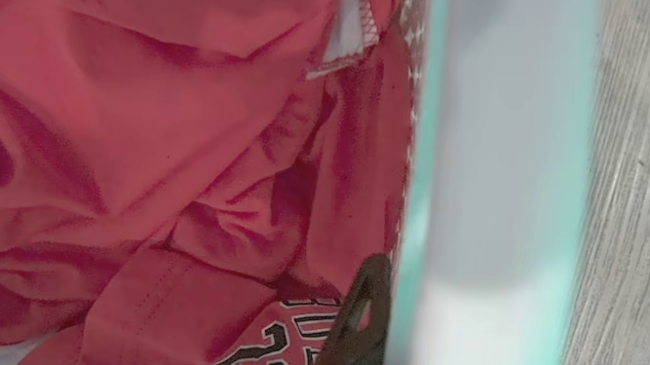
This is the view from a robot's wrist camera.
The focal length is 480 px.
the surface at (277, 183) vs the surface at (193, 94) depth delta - 38 mm
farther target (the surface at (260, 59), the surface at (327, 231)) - The surface at (327, 231)
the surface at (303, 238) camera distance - 205 mm
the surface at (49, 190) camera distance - 182 mm
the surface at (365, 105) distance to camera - 179 mm
